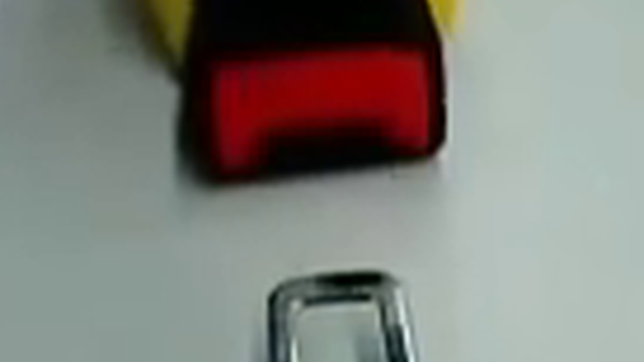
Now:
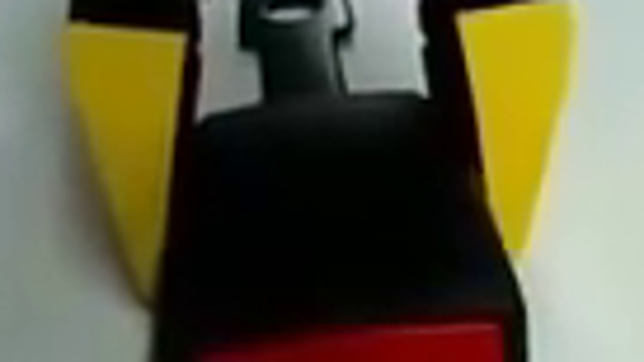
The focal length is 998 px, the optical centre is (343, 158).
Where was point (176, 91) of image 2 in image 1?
out of view
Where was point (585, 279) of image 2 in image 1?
[507, 54]
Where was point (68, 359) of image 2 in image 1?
[113, 119]
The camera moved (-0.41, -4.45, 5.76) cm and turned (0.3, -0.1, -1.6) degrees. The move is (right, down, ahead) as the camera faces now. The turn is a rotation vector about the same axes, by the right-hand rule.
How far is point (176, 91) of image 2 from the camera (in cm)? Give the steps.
Same point in image 1: out of view, so can't triangulate
Estimated depth ≈ 16.5 cm
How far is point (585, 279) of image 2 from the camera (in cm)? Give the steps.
Same point in image 1: (507, 54)
Lens distortion: small
With the camera's turn undone = (507, 54) rotated by (-0.3, 0.1, 1.6) degrees = (511, 64)
Parallax in y = 64 - 279 = -215 px
Pixels from centre = 64 - 158 = -94 px
Depth = (focal length × move down - pixels from centre × move ahead) / parallax = (998 × (-4.45) - (-94) × 5.76) / (-215) = (-4441.1 - (-541.44)) / (-215) = -3899.66 / (-215) = 18.1 cm
